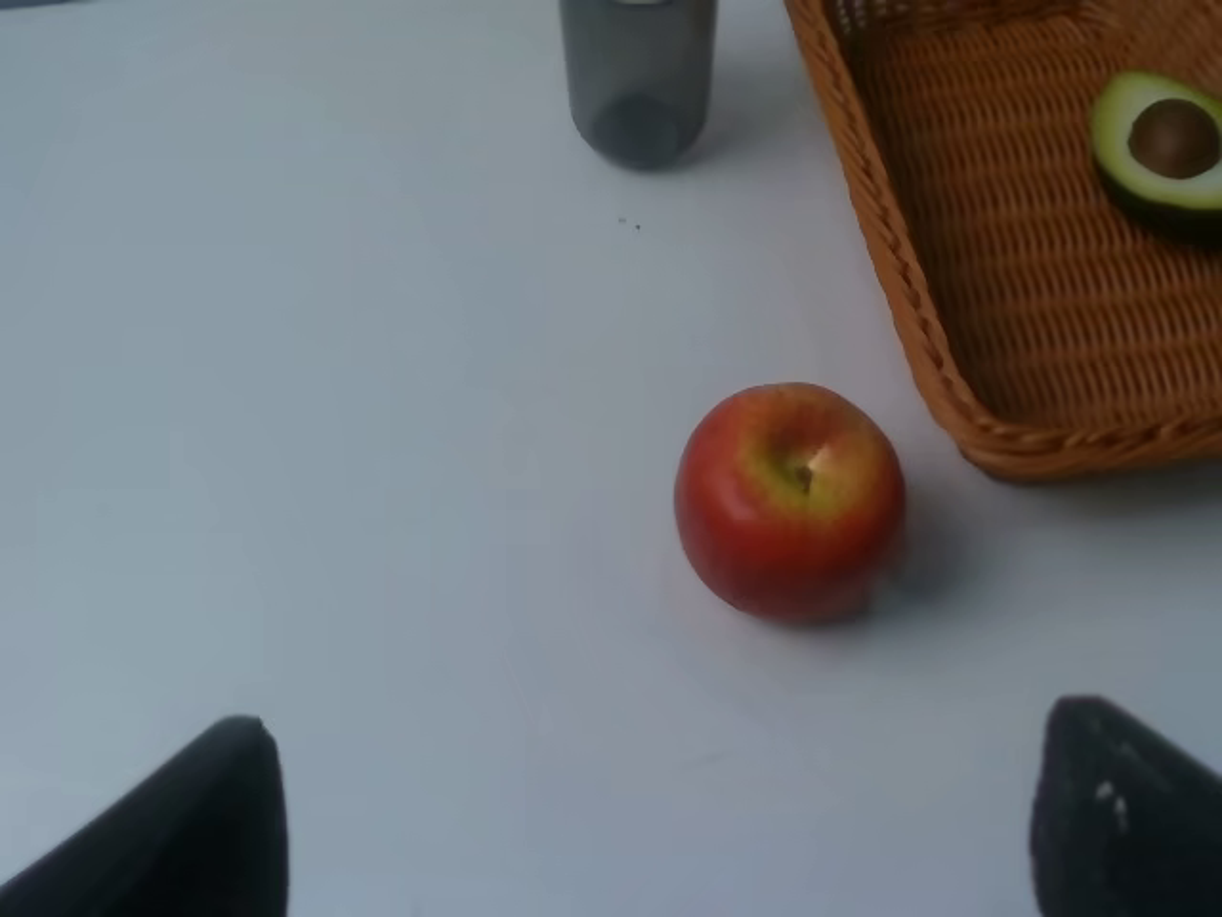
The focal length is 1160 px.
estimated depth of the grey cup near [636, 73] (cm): 48.4
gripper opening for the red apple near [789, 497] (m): 0.077
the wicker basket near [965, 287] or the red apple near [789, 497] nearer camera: red apple
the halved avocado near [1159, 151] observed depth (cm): 46.6
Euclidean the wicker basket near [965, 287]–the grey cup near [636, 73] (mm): 163
